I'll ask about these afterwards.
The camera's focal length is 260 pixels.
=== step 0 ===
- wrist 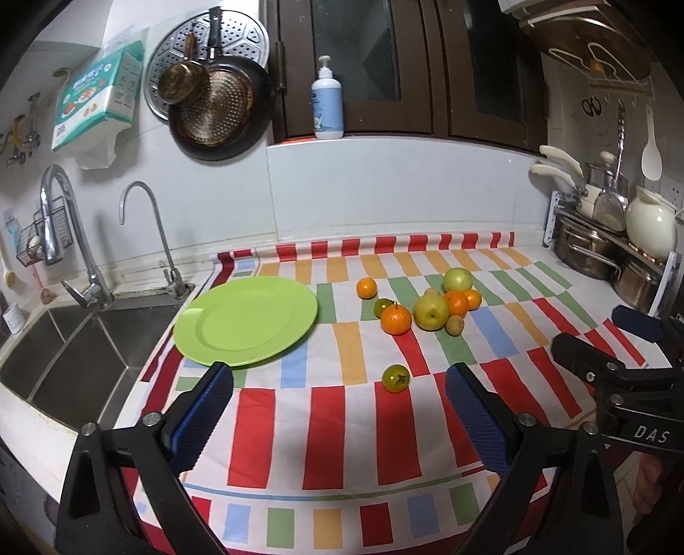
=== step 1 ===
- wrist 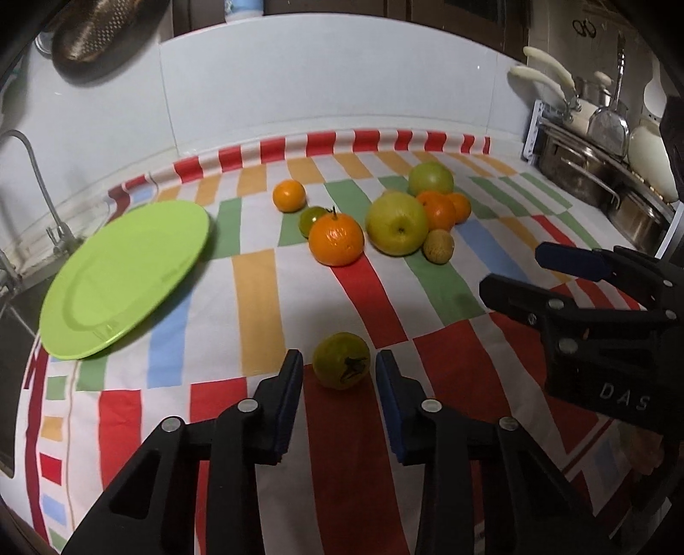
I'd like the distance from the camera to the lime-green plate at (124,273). 192 mm
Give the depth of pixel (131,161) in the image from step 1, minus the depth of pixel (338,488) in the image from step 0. 118 mm
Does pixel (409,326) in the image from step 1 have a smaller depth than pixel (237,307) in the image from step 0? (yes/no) yes
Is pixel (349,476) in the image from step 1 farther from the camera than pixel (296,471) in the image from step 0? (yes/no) no
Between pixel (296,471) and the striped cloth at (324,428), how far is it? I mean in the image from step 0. 54 mm
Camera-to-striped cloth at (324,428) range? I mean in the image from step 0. 229 mm
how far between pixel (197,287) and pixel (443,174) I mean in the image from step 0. 579 mm
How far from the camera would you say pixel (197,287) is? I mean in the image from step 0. 493 mm
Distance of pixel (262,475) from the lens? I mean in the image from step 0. 183 mm
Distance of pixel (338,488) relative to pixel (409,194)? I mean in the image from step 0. 534 mm
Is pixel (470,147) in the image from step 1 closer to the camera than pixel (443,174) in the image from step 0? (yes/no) yes
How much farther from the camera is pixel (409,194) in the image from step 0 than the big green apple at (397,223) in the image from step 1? 344 mm
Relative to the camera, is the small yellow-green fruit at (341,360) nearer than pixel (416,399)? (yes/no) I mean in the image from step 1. no
